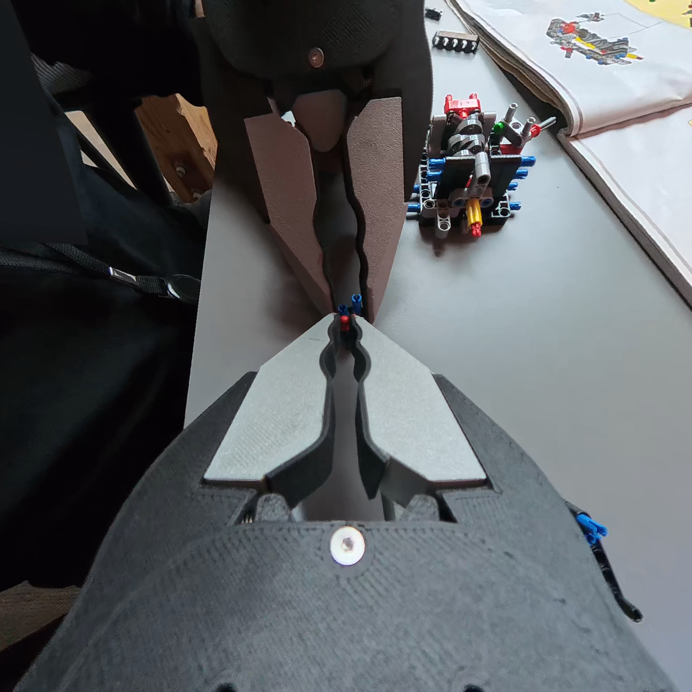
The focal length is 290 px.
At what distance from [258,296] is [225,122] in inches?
3.47

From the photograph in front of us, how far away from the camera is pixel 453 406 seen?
0.084m

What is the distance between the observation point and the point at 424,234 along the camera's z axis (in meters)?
0.191

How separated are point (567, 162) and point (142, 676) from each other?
299mm

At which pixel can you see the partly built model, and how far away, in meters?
[473, 176], 0.160 meters

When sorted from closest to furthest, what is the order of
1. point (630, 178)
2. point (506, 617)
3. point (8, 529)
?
point (506, 617) → point (8, 529) → point (630, 178)

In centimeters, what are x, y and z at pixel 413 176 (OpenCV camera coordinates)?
(3.1, -7.7, 13.2)

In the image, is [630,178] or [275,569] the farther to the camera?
[630,178]

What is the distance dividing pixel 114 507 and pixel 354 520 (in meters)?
0.184

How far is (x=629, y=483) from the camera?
0.443 ft

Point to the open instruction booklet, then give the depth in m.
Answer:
[599, 56], 0.222 m

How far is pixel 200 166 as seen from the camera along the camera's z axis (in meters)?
0.996

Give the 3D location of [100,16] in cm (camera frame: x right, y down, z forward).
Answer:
(-17.9, -24.0, 21.1)

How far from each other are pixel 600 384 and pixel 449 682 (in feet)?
0.547

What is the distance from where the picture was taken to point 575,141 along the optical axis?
0.662 ft

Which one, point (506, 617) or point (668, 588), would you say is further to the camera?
point (668, 588)

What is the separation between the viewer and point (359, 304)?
0.155 meters

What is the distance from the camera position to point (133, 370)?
0.617 feet

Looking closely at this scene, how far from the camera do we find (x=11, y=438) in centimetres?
14.7
